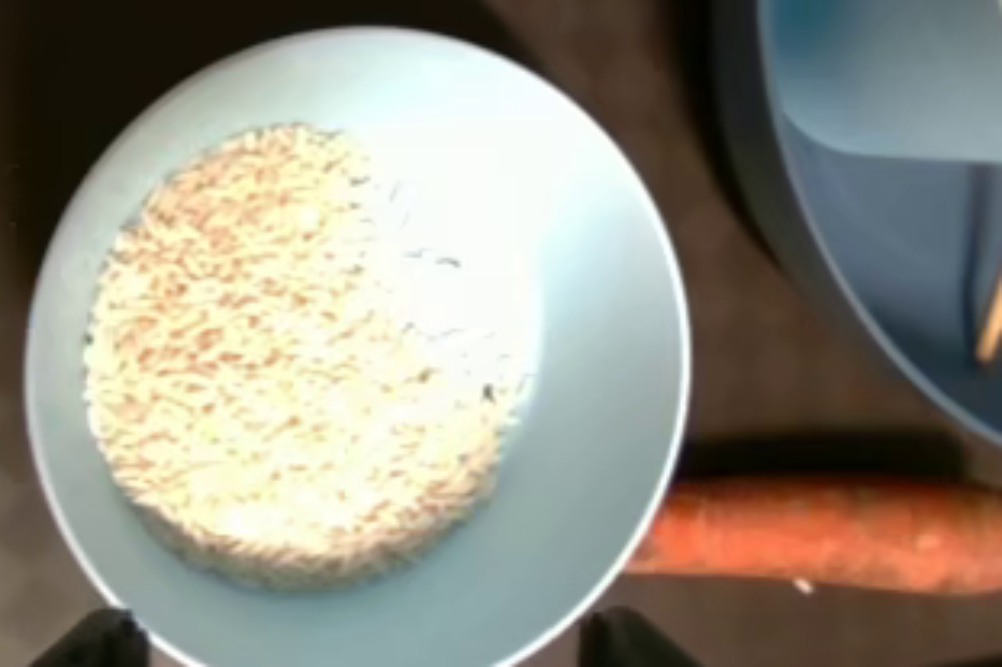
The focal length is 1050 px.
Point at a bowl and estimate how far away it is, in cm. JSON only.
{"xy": [478, 133], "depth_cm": 21.1}
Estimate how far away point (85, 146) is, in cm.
21.5
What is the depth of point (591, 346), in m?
0.212
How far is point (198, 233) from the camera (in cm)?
20.9
